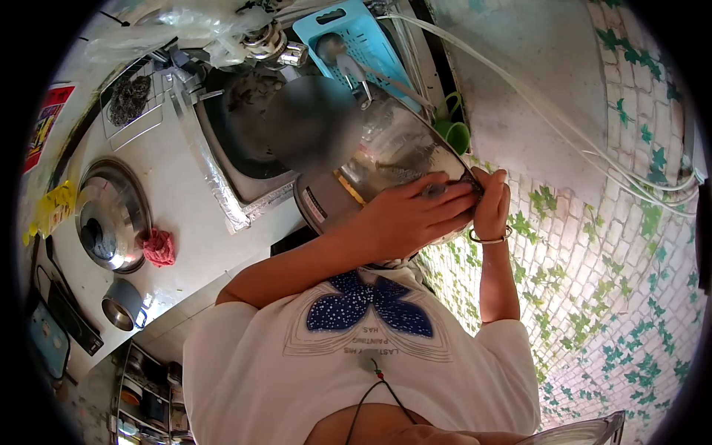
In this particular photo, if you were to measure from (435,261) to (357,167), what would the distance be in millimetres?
1152

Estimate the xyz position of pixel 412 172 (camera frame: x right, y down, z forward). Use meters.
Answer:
(0.053, -0.072, 0.247)

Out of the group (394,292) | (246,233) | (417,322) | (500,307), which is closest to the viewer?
(417,322)

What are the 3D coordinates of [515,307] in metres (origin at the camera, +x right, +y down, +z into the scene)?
(0.265, 0.125, 0.326)

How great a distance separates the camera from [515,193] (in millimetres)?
511

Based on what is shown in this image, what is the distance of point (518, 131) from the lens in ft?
1.30

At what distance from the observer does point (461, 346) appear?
0.740ft

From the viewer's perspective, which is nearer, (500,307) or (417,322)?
(417,322)

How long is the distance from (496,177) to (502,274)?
15.6cm

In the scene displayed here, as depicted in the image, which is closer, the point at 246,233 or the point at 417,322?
the point at 417,322

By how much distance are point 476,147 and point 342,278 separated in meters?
0.54

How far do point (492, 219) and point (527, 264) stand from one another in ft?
1.63

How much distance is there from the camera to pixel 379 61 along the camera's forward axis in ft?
1.55

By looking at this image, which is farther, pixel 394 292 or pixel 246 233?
pixel 246 233

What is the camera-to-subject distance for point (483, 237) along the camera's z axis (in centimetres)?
27.4

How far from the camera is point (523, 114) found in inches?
13.94

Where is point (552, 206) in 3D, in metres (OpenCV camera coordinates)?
(0.443, -0.071, 0.405)

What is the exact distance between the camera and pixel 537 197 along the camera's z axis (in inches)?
17.38

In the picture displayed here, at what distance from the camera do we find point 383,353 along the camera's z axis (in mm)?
222

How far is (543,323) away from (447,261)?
63.5cm

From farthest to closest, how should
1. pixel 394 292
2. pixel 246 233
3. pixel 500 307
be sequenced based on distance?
pixel 246 233, pixel 500 307, pixel 394 292

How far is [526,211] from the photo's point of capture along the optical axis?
500 mm

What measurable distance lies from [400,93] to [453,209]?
0.44 m
